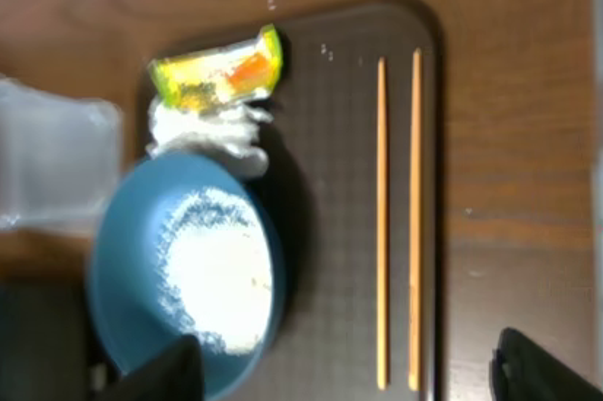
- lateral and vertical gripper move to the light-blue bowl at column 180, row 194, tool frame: Left by 149 mm, down by 106 mm
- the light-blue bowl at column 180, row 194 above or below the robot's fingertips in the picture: Above
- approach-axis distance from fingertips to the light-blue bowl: 325 mm
